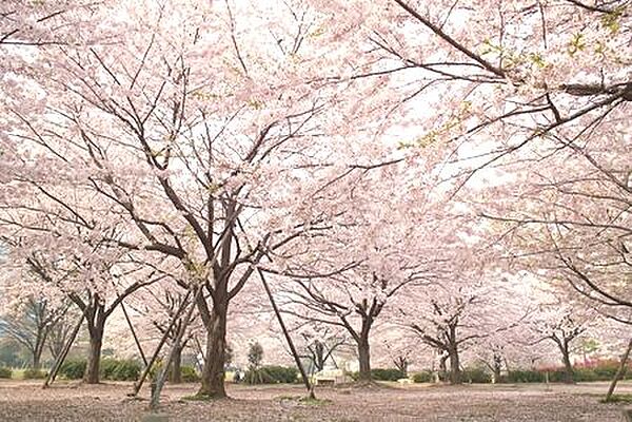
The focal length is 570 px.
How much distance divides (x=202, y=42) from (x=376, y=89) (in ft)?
19.7

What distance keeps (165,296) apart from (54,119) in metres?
14.8

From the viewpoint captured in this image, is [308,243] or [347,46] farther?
[308,243]

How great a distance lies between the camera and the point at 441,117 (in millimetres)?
5941

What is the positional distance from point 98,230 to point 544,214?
835 cm

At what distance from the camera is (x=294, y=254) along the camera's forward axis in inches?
498

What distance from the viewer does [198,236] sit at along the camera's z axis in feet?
40.8

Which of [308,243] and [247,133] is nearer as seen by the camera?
[247,133]

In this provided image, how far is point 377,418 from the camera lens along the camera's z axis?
8.51 meters

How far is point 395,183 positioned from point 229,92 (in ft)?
15.5

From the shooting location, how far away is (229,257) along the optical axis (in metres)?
13.4

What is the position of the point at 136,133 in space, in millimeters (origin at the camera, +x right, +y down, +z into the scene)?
(-3615, -1558, 11445)

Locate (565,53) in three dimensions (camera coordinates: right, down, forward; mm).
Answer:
(1828, -1155, 4172)

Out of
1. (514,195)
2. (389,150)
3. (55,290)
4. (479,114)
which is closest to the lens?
(479,114)

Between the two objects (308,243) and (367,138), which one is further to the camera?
(308,243)

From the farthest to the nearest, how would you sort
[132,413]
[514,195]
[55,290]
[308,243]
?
[55,290], [308,243], [514,195], [132,413]

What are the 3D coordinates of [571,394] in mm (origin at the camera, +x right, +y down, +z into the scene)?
(7355, 5263, 16375)

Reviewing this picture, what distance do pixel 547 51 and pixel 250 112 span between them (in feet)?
25.0

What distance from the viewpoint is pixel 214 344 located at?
1224cm

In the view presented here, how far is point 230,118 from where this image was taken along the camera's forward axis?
12.7 meters

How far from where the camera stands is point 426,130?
6.17 metres

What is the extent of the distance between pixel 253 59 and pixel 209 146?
2.65 metres

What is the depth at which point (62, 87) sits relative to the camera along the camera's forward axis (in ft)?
34.2
